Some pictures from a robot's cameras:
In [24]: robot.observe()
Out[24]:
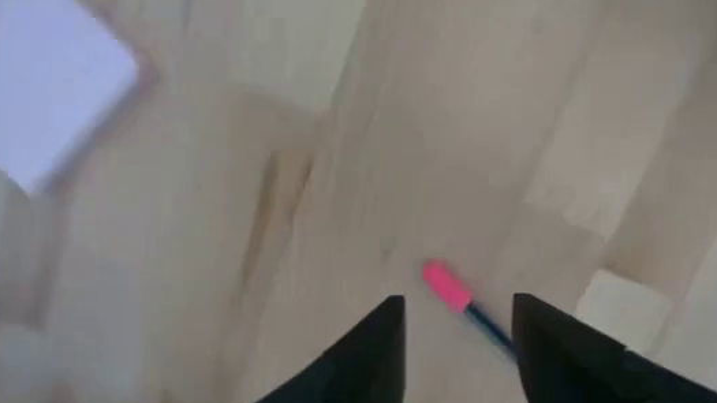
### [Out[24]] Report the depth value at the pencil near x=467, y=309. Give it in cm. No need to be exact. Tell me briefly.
Looks like 21 cm.

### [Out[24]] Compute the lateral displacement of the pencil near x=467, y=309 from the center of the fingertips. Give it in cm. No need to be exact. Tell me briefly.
Best guess: 1 cm right.

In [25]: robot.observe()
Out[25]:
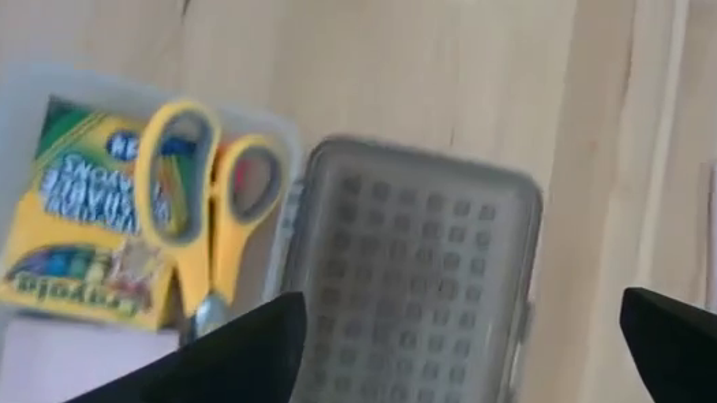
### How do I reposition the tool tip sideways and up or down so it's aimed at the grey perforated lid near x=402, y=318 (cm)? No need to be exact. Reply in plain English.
2 cm left and 8 cm down to line up with the grey perforated lid near x=402, y=318.

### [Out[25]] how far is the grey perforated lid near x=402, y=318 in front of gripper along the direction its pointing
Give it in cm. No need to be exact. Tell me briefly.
14 cm or so.

